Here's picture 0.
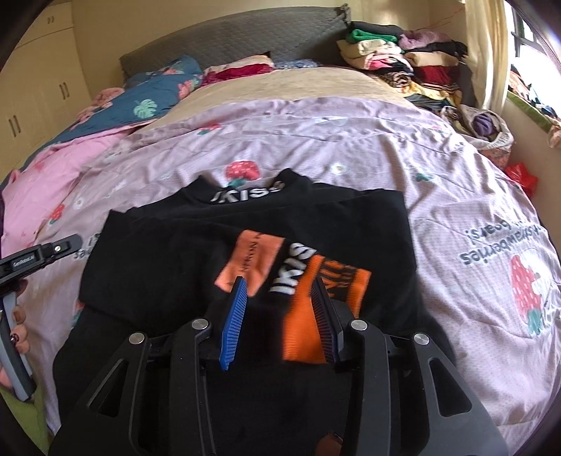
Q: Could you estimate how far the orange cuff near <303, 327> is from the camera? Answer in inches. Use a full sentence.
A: The orange cuff near <303, 327> lies at roughly 5.7in from the camera.
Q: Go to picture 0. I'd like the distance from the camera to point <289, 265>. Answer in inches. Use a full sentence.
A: Point <289, 265> appears at a camera distance of 7.2in.
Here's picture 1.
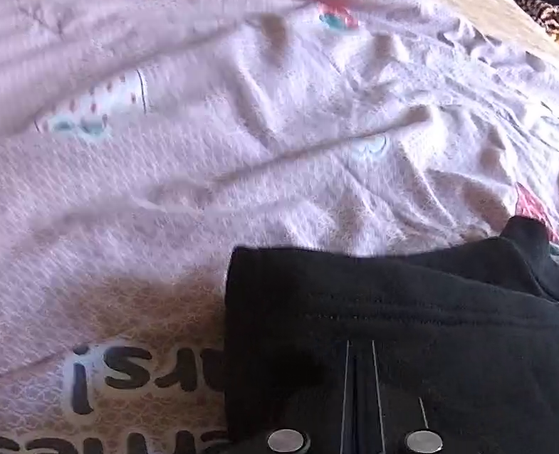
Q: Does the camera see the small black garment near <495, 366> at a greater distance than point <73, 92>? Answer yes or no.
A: no
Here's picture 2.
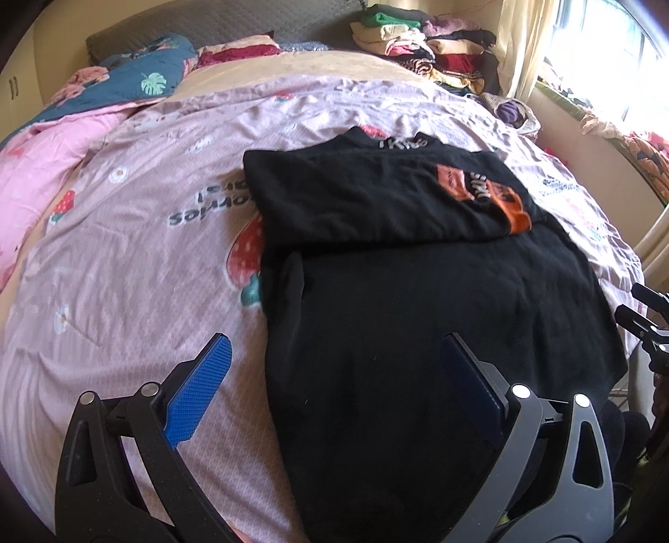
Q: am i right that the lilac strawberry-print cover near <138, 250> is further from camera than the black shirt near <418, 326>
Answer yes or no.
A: yes
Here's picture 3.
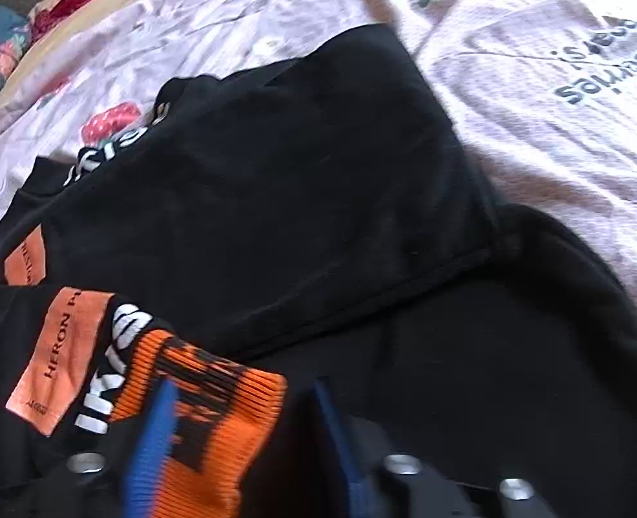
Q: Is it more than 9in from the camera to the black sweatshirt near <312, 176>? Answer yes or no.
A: no
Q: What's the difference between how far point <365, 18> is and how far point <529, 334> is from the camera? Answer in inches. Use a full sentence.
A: In this image, point <365, 18> is behind point <529, 334> by roughly 6.0in.
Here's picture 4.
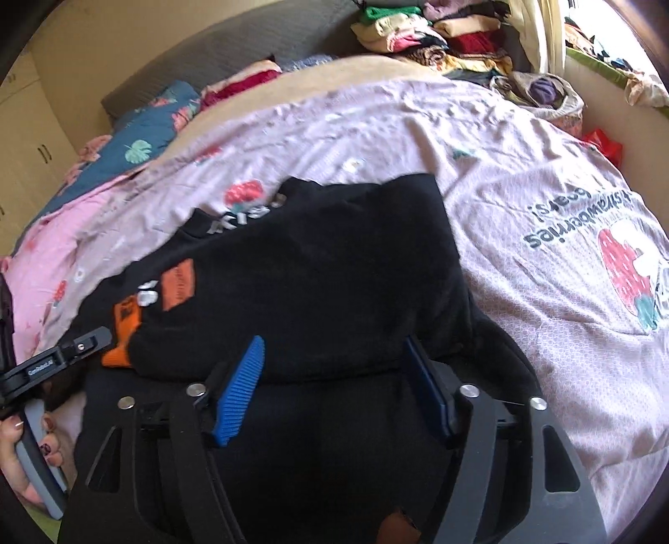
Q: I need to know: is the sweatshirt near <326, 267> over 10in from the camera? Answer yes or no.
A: no
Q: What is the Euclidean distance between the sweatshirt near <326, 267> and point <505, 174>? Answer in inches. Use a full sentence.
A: As the crow flies, the sweatshirt near <326, 267> to point <505, 174> is 8.9in.
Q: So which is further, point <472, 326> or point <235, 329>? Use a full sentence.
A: Between point <472, 326> and point <235, 329>, the greater distance from the camera belongs to point <235, 329>.
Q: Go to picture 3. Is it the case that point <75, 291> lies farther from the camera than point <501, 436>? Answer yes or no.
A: yes
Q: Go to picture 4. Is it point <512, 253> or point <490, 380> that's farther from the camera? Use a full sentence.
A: In terms of distance to the camera, between point <512, 253> and point <490, 380> the larger belongs to point <512, 253>.
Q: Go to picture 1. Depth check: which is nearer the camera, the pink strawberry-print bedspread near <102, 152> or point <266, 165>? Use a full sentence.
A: Of the pink strawberry-print bedspread near <102, 152> and point <266, 165>, the one in front from the camera's view is the pink strawberry-print bedspread near <102, 152>.
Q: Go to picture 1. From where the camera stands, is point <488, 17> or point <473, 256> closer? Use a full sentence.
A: Of point <488, 17> and point <473, 256>, the one in front from the camera's view is point <473, 256>.
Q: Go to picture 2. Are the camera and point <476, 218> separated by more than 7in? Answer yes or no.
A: yes
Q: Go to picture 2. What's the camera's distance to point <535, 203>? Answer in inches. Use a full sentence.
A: Along the camera's viewing axis, point <535, 203> is 11.5in out.
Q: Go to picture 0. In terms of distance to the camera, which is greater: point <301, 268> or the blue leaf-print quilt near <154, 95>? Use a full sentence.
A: Of point <301, 268> and the blue leaf-print quilt near <154, 95>, the one farther from the camera is the blue leaf-print quilt near <154, 95>.
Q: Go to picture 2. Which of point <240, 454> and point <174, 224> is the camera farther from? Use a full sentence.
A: Between point <174, 224> and point <240, 454>, the one that lies farther from the camera is point <174, 224>.
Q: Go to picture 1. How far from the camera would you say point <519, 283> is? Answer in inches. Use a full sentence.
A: The estimated depth of point <519, 283> from the camera is 7.8in.
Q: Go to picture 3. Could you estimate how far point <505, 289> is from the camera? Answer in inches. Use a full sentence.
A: The image puts point <505, 289> at a depth of 4.6in.
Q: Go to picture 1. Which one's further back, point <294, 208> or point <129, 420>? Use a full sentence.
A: Between point <129, 420> and point <294, 208>, the one that lies farther from the camera is point <294, 208>.
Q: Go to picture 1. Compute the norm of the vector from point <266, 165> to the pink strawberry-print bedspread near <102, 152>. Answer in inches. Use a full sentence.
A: The distance of point <266, 165> from the pink strawberry-print bedspread near <102, 152> is about 3.2in.
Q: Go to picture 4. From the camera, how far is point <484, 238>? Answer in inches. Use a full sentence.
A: Looking through the camera, point <484, 238> is about 7.3in away.
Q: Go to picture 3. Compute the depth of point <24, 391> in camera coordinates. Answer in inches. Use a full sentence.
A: The distance between the lens and point <24, 391> is 5.2in.
